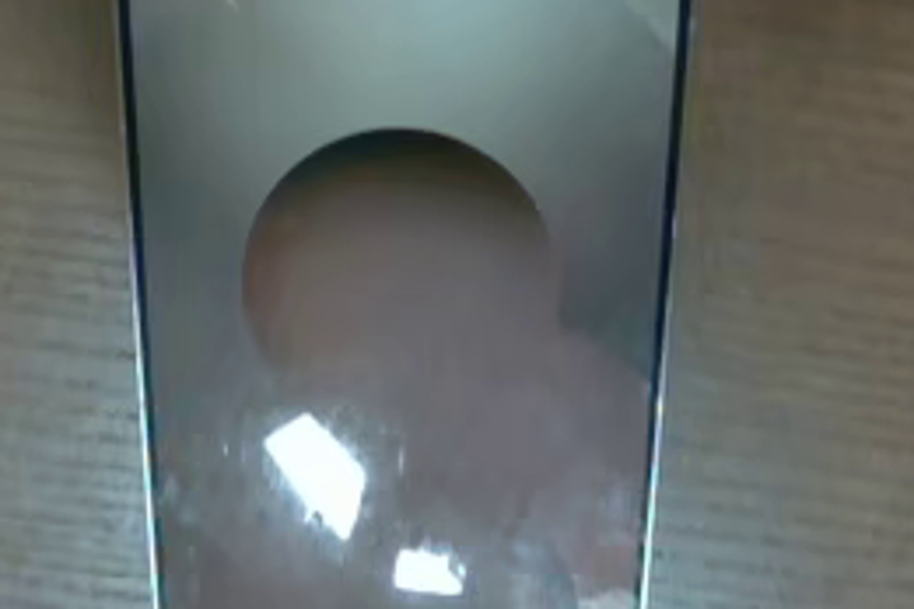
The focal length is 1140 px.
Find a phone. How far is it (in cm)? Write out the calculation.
Position in the image: (404, 68)
Endpoints: (143, 405), (657, 415)
Span in pixels = sqrt((657 - 143)^2 + (415 - 405)^2) = 514 px
Physical span: about 7.7 cm
Distance = focal length * physical span / span in pixels = 1140 * 7.7 / 514 = 17.1 cm
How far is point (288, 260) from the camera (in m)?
0.164
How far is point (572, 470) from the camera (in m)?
0.171
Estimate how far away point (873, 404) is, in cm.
17.7
